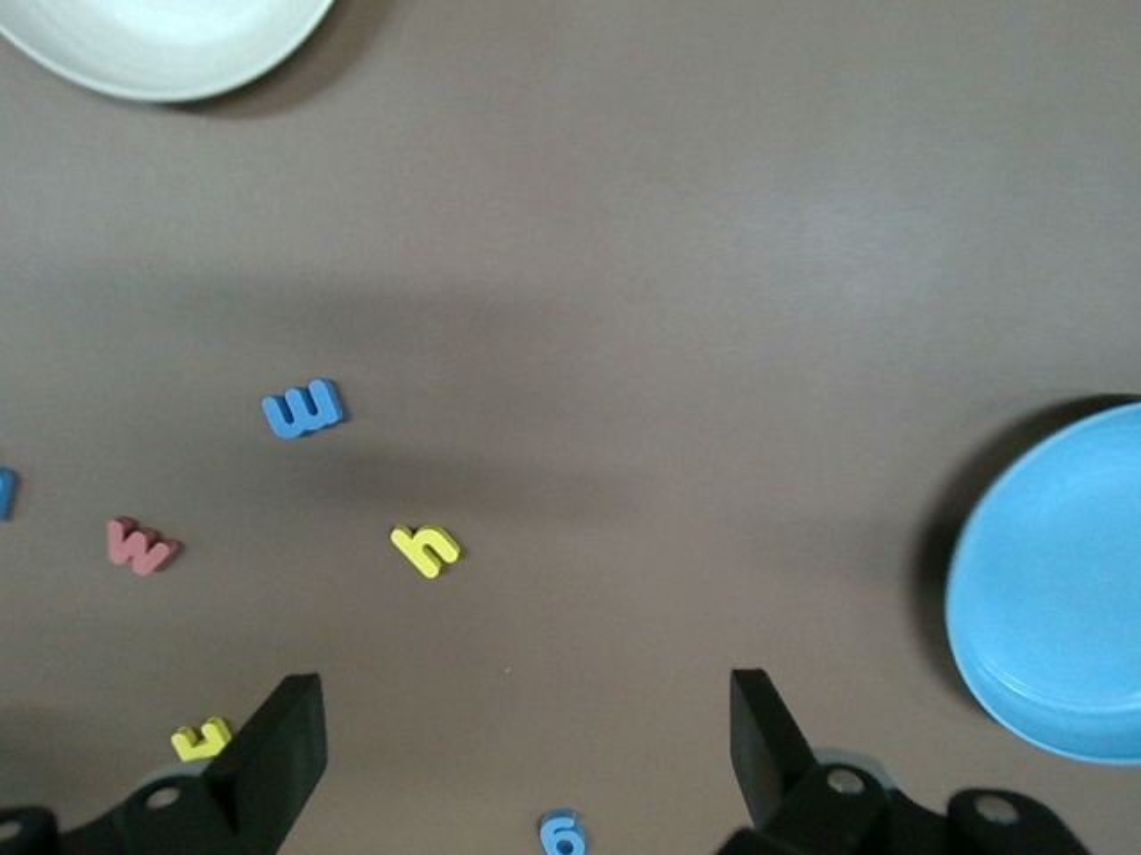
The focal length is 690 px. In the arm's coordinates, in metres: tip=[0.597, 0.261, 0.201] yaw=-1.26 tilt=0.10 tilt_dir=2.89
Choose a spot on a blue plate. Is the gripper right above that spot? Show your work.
Blue plate: at (1043, 586)
Going straight down, the gripper lands at: (571, 463)
Gap right in the image ~ 0.252 m
Gap up in the image ~ -0.067 m
Image right, in the arm's axes = (cos(yaw), sin(yaw)) = (cos(-1.26), sin(-1.26)) = (0.306, -0.952)
Image up, in the arm's axes = (-sin(yaw), cos(yaw)) = (0.952, 0.306)
Move = gap right * image right + gap up * image up = 0.252 * (0.306, -0.952) + (-0.067) * (0.952, 0.306) = (0.013, -0.260) m
Goal = tip + move = (0.597, 0.261) + (0.013, -0.260) = (0.610, 0.001) m
Distance to move = sqrt(0.013**2 + (-0.260)**2) = 0.260 m
Lined up (within 0.02 m)? 0.260 >= 0.02, so no
